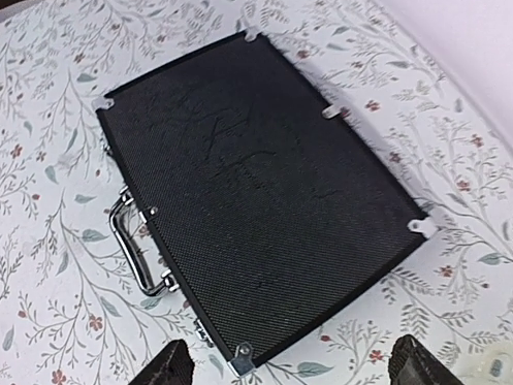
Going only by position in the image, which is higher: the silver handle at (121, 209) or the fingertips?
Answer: the silver handle at (121, 209)
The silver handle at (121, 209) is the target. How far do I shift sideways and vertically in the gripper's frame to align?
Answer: left by 16.6cm / down by 8.1cm
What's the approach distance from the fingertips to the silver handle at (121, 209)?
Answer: 22.0cm
